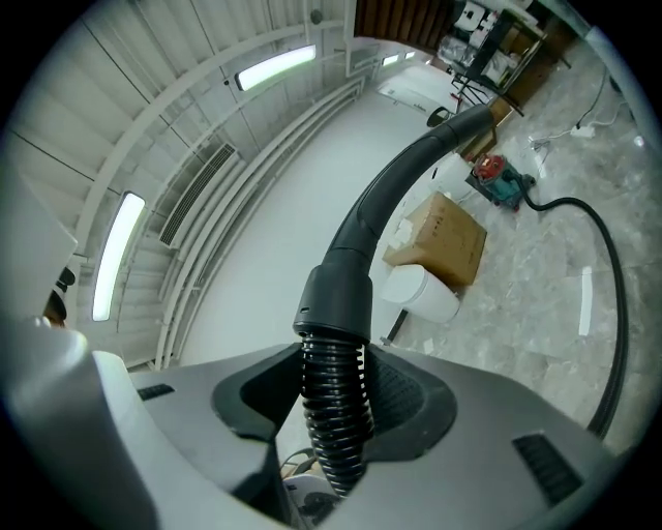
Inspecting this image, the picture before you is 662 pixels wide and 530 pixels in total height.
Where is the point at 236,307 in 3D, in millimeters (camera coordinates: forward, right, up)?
(1851, -1283, -545)

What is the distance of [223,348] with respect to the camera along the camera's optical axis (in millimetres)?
1759

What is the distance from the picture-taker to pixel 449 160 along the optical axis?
1.62m

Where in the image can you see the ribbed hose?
[333,409]

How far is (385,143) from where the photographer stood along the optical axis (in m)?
2.22

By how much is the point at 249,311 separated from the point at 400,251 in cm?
190.8

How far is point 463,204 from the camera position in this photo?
1703 millimetres

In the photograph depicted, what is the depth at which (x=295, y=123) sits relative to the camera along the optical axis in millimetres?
1697

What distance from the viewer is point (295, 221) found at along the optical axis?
2.02 m

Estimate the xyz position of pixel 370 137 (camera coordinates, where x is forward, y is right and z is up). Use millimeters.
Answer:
(2233, 658, 2265)

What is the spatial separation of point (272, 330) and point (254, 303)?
0.41 m

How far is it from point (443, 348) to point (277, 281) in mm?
1891

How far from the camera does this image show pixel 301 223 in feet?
6.61

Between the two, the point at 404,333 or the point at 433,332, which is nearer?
the point at 433,332

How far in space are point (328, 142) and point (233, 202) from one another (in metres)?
1.81

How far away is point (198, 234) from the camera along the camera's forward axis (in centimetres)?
144.6

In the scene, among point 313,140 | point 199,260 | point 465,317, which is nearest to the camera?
point 465,317

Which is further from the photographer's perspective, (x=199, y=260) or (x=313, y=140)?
(x=313, y=140)
